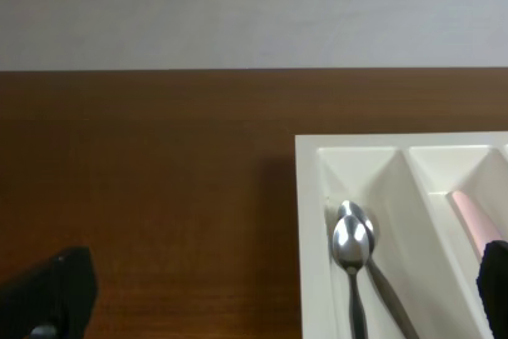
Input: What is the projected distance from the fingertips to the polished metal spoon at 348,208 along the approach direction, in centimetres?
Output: 18.0 cm
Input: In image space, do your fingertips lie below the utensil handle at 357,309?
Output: no
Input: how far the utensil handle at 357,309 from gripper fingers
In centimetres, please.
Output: 19.7 cm
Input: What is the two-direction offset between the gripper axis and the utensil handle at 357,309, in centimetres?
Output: right: 4.4 cm, down: 15.5 cm
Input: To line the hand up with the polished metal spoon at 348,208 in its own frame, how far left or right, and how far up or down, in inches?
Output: right: 1.8 in, down: 4.9 in
